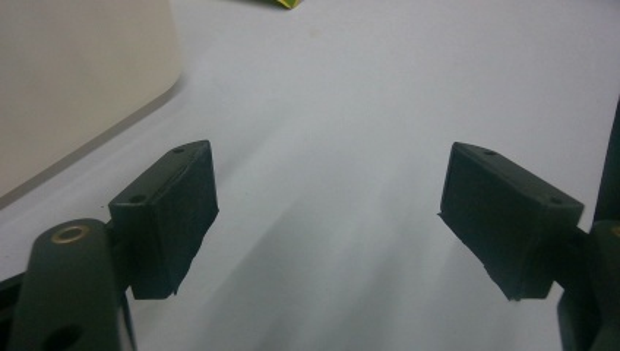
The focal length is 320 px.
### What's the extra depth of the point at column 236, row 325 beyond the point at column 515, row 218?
2.9 cm

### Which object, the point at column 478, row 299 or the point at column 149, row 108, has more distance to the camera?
the point at column 149, row 108

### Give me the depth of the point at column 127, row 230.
6.8 cm

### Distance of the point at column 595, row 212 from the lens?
13.5 cm

